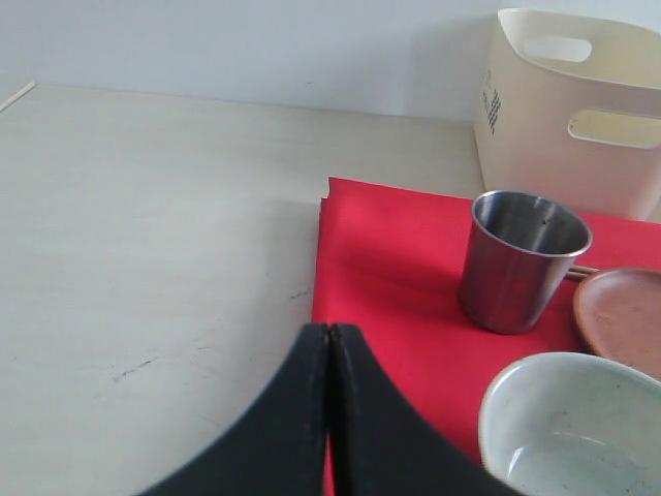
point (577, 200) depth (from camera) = 47.2 cm.
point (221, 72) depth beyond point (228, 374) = 32.6 cm.
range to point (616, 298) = 39.4 cm.
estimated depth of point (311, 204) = 48.8 cm.
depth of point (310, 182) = 52.2 cm.
